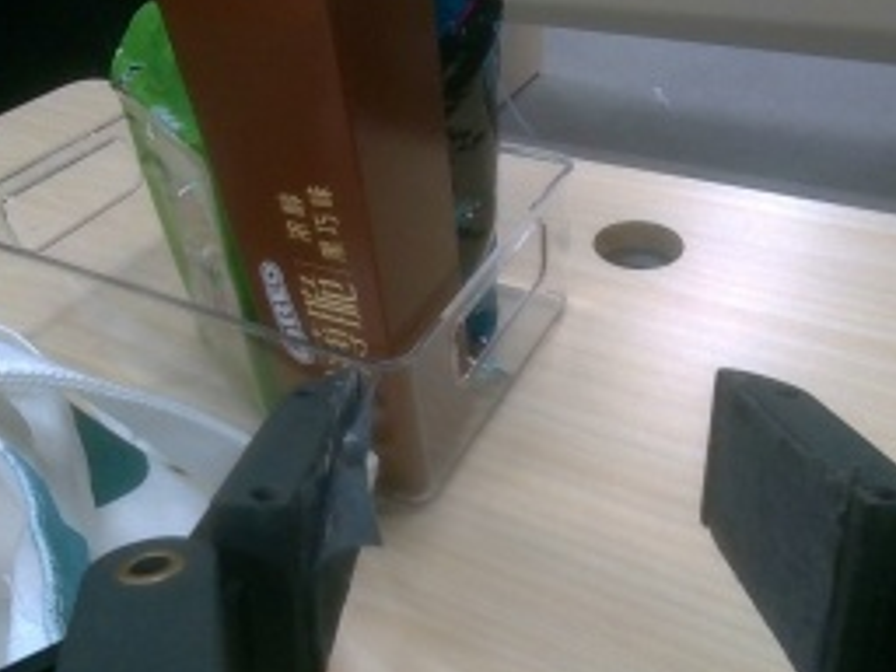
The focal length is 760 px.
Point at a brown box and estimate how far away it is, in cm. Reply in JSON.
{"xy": [302, 33], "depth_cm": 18.4}
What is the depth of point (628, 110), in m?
2.01
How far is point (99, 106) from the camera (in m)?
0.62
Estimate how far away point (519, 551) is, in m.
0.28
